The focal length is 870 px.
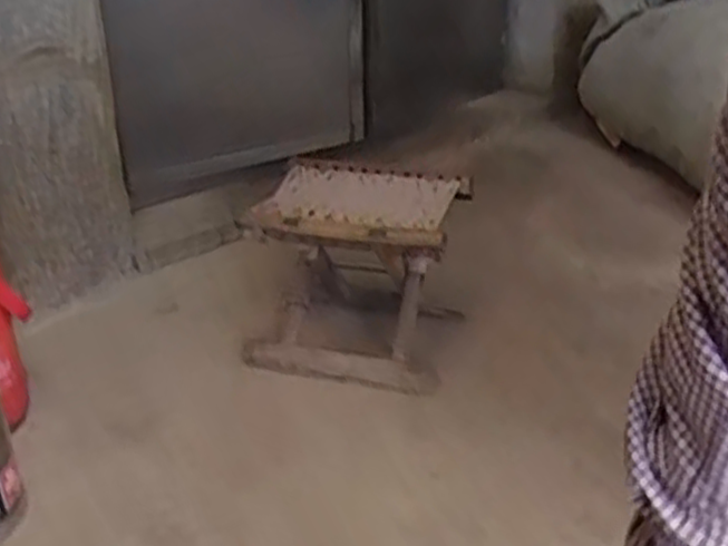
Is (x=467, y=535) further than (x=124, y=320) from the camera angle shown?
No

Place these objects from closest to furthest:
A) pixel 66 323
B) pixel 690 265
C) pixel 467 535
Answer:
pixel 690 265, pixel 467 535, pixel 66 323

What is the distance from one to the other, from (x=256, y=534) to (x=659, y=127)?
43.22 inches

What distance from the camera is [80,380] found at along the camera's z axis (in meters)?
1.15

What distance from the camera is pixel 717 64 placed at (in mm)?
1569

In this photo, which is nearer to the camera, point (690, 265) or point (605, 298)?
point (690, 265)

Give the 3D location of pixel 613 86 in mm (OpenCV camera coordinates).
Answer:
(486, -363, 1686)

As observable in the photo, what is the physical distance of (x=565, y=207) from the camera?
153.8 cm

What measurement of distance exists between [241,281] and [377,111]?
0.55m

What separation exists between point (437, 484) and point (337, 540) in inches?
5.67

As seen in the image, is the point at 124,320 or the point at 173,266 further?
the point at 173,266

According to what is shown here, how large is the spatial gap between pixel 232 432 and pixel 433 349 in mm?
286

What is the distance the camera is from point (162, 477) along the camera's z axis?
0.98m

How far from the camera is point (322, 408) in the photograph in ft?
3.64

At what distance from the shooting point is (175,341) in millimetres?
1253

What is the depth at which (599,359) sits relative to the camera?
1226 millimetres

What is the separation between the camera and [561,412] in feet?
3.71

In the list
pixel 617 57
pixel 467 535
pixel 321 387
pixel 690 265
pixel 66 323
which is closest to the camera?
pixel 690 265

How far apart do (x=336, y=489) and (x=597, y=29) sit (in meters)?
1.16

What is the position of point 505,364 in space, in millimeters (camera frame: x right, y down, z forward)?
(195, 127, 1196)

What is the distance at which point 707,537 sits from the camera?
32.6 cm

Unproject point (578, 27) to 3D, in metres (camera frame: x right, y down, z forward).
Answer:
(0.478, -0.549, 1.935)

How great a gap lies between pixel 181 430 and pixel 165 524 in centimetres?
15.7
